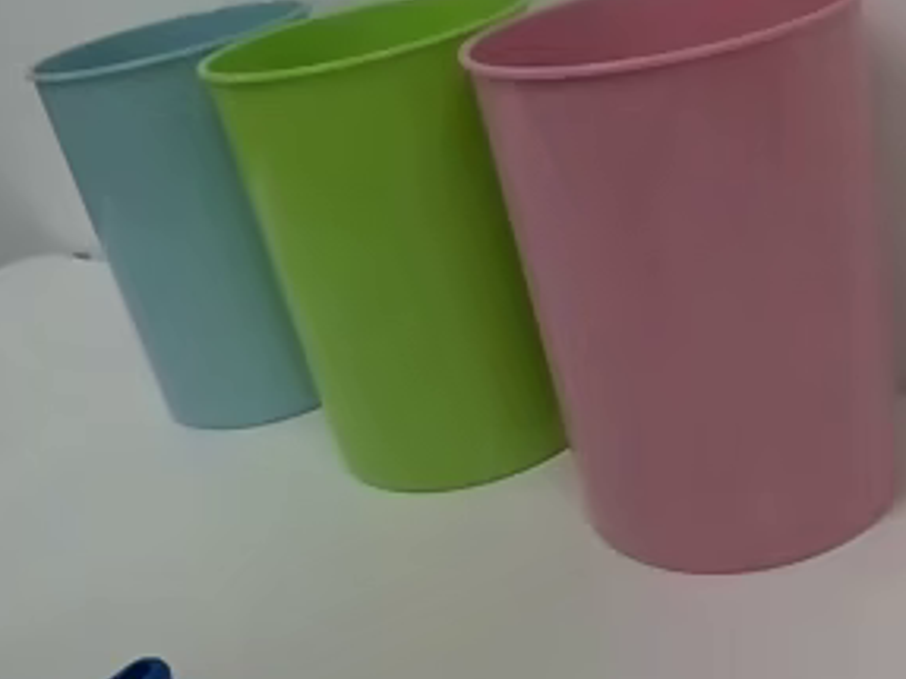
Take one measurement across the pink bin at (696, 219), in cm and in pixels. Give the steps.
Real size ≈ 14.3 cm
Edge pixels: (537, 313), (878, 234)
Size in pixels = √((878 - 537)² + (313 - 234)²) = 350 px
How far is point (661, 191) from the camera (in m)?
0.452
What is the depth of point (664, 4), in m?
0.570
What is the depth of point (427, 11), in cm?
67.4
